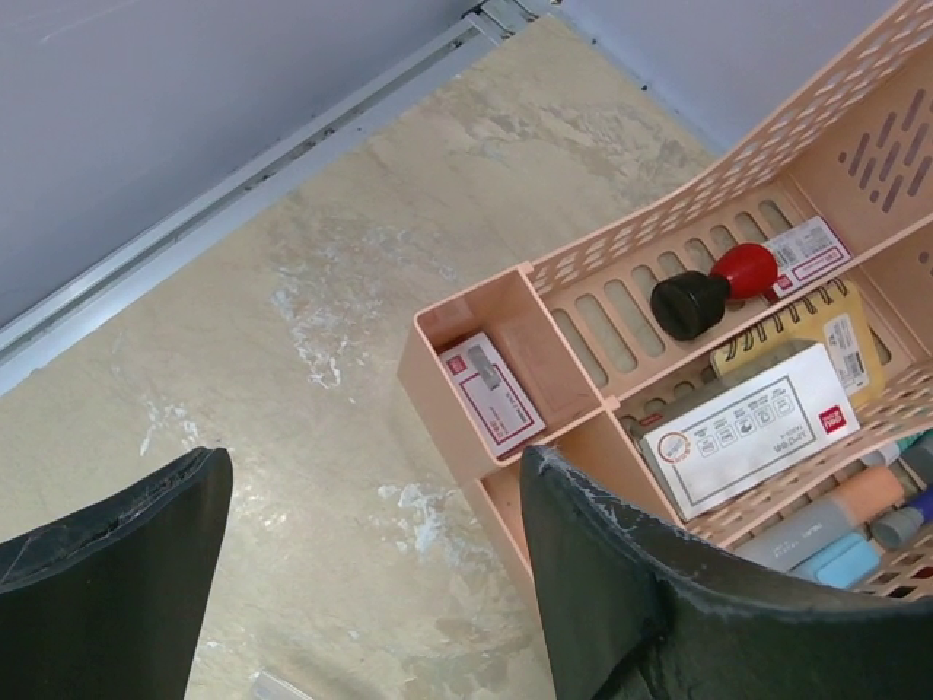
Suppose the lid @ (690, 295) gets nudged to the left in the picture; would it end up more centred?
Answer:
Yes.
Swiping the lid away from the gripper: left or right, from the camera's view?
Answer:
Right.
